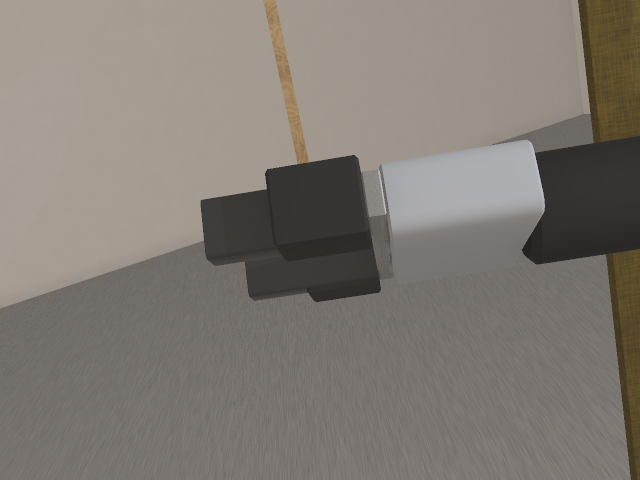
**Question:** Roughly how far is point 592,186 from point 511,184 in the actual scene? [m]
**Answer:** About 0.040 metres.

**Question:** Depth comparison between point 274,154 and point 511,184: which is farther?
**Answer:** Point 274,154 sits farther back.

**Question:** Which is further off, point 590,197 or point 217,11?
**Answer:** Looks like point 217,11.

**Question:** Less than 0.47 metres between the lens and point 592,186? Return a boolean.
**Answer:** true

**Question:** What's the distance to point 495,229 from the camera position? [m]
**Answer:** Maybe 0.260 metres.

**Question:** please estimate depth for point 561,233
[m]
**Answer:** I'd say 0.274 metres.

